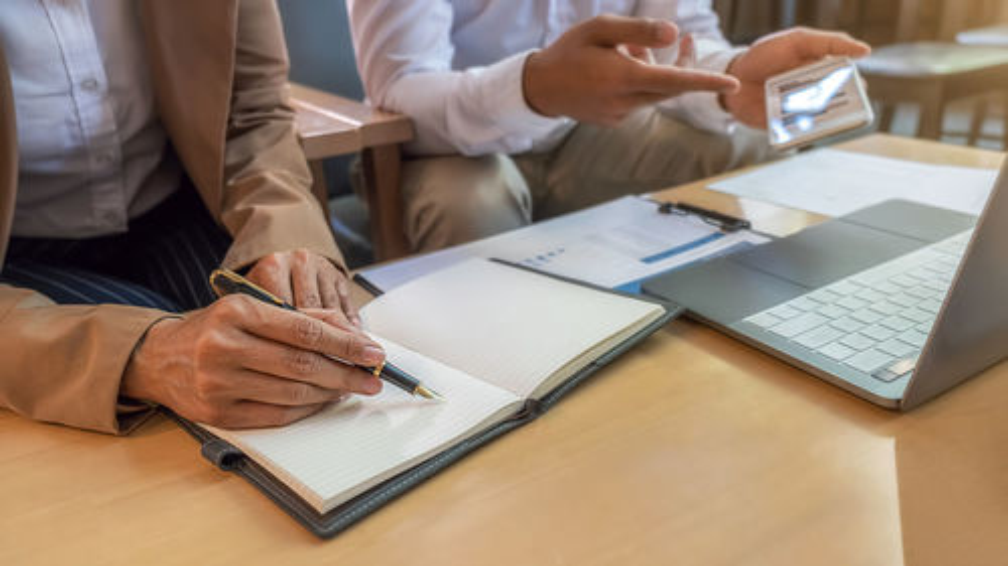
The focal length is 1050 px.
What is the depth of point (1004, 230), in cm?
48.3
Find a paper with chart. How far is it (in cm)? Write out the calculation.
Location: (587, 246)
Endpoints: (361, 274), (765, 238)
Span in the image = √((765 - 361)² + (274 - 238)²) = 406 px
Actual span ≈ 28.4 cm
Distance from the camera = focal length · actual span / span in the image = 1050 · 28.4 / 406 = 73.4 cm
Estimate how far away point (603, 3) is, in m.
1.113
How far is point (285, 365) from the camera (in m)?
0.512
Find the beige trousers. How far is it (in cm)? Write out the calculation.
Location: (561, 178)
Endpoints: (408, 210), (763, 133)
Span in the image = √((763 - 408)² + (210 - 133)²) = 363 px
Actual span ≈ 36.7 cm
Distance from the camera = focal length · actual span / span in the image = 1050 · 36.7 / 363 = 106.2 cm
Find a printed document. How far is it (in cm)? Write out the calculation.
Location: (861, 182)
Endpoints: (712, 184), (992, 184)
Span in the image = 992 - 712 = 280 px
Actual span ≈ 22.3 cm
Distance from the camera = focal length · actual span / span in the image = 1050 · 22.3 / 280 = 83.6 cm
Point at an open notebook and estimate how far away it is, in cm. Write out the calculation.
Location: (456, 357)
Endpoints: (259, 486), (662, 305)
Span in the image = √((662 - 259)² + (486 - 305)²) = 442 px
Actual span ≈ 23.1 cm
Distance from the camera = focal length · actual span / span in the image = 1050 · 23.1 / 442 = 54.9 cm
